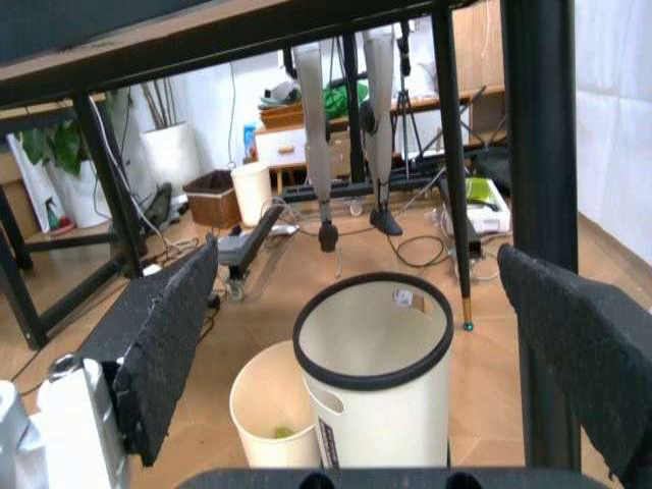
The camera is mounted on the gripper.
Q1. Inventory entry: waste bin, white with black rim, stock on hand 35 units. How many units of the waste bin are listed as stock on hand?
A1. 35 units

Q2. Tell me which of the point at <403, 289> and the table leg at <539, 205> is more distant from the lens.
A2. point at <403, 289>

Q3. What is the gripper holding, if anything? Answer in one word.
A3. Nothing

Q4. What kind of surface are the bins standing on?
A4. A light brown floor

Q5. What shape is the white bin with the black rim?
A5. It is roughly cylindrical, with a round open top.

